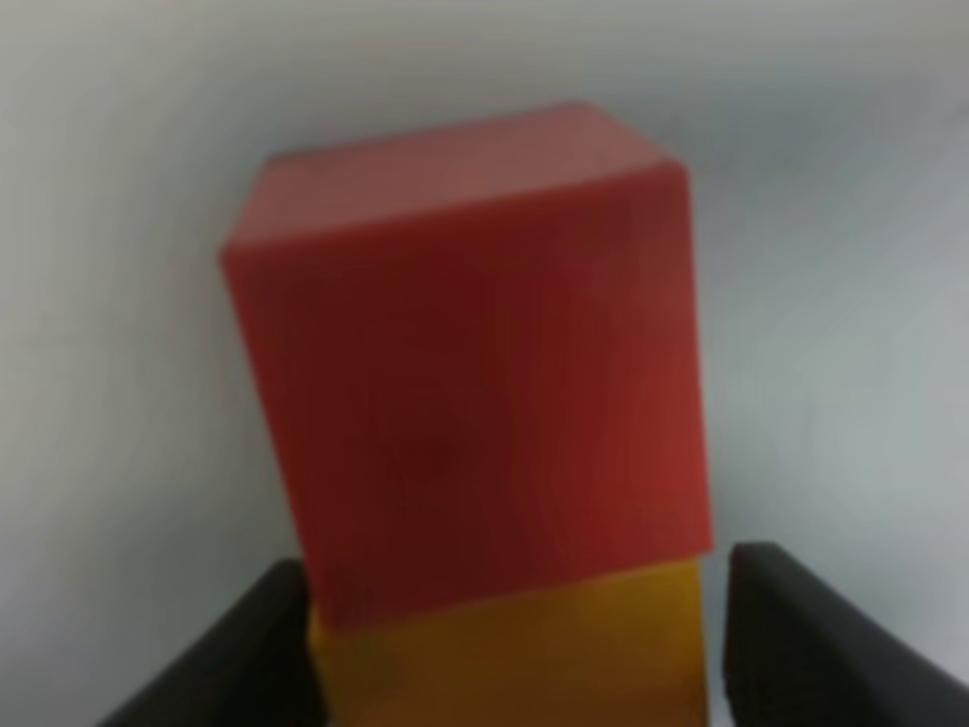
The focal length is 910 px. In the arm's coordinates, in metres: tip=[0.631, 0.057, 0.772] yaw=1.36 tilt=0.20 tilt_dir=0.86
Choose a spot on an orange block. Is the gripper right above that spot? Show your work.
Orange block: pixel (507, 644)
Going straight down, the gripper lands at: (517, 603)
Offset right in the image ~ -0.003 m
Offset up in the image ~ 0.006 m, after correcting for the viewing angle (in raw pixels, the point is below the landing spot)
Image right, in the arm's axes = (cos(yaw), sin(yaw)) = (cos(1.36), sin(1.36)) = (0.209, 0.978)
Image up, in the arm's axes = (-sin(yaw), cos(yaw)) = (-0.978, 0.209)
Move = offset right * image right + offset up * image up = -0.003 * (0.209, 0.978) + 0.006 * (-0.978, 0.209) = (-0.006, -0.002) m
New position = tip + move = (0.631, 0.057) + (-0.006, -0.002) = (0.625, 0.055) m
Distance to move = sqrt((-0.006)**2 + (-0.002)**2) = 0.006 m
Lined up (within 0.02 m)? 0.006 < 0.02, so yes
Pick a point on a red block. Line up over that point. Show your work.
Red block: pixel (471, 365)
Going straight down, the gripper lands at: (517, 603)
Offset right in the image ~ -0.007 m
Offset up in the image ~ 0.042 m
Image right, in the arm's axes = (cos(yaw), sin(yaw)) = (cos(1.36), sin(1.36)) = (0.209, 0.978)
Image up, in the arm's axes = (-sin(yaw), cos(yaw)) = (-0.978, 0.209)
Move = offset right * image right + offset up * image up = -0.007 * (0.209, 0.978) + 0.042 * (-0.978, 0.209) = (-0.043, 0.002) m
New position = tip + move = (0.631, 0.057) + (-0.043, 0.002) = (0.588, 0.059) m
Distance to move = sqrt((-0.043)**2 + 0.002**2) = 0.043 m
Lined up already (within 0.02 m)? 0.043 >= 0.02, so no
